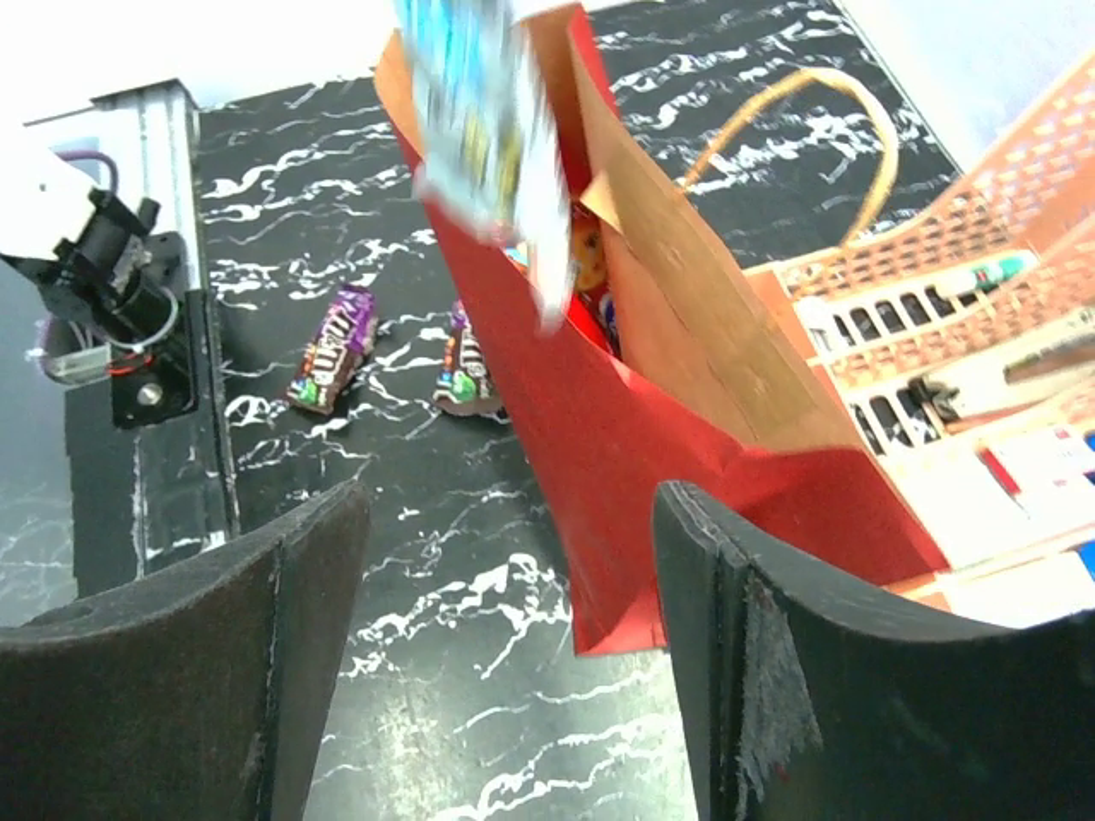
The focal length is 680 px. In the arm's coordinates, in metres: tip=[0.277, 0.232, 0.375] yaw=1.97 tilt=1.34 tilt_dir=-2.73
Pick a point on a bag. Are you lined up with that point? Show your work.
Bag: pixel (685, 445)
Where the gripper would land if it went straight down: (556, 668)
Gap right in the picture ≈ 0.061 m
Gap up in the picture ≈ 0.060 m
Picture right, in the arm's axes = (cos(yaw), sin(yaw)) = (cos(1.97), sin(1.97)) = (-0.389, 0.921)
Picture up, in the arm's axes = (-sin(yaw), cos(yaw)) = (-0.921, -0.389)
Move = gap right × picture right + gap up × picture up = 0.061 × (-0.389, 0.921) + 0.060 × (-0.921, -0.389) = (-0.079, 0.033) m
New position = tip + move = (0.277, 0.232) + (-0.079, 0.033) = (0.198, 0.265) m
Distance to move = √((-0.079)² + 0.033²) = 0.086 m
Lined up (within 0.02 m)? 0.086 ≥ 0.02, so no
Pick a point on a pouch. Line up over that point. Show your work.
Pouch: pixel (488, 120)
Where the gripper would land if it went straight down: (556, 668)
Gap right in the picture ≈ -0.001 m
Gap up in the picture ≈ 0.062 m
Picture right, in the arm's axes = (cos(yaw), sin(yaw)) = (cos(1.97), sin(1.97)) = (-0.389, 0.921)
Picture up, in the arm's axes = (-sin(yaw), cos(yaw)) = (-0.921, -0.389)
Move = gap right × picture right + gap up × picture up = -0.001 × (-0.389, 0.921) + 0.062 × (-0.921, -0.389) = (-0.057, -0.025) m
New position = tip + move = (0.277, 0.232) + (-0.057, -0.025) = (0.220, 0.207) m
Distance to move = √((-0.057)² + (-0.025)²) = 0.062 m
Lined up before the move (within 0.02 m)? 0.062 ≥ 0.02, so no
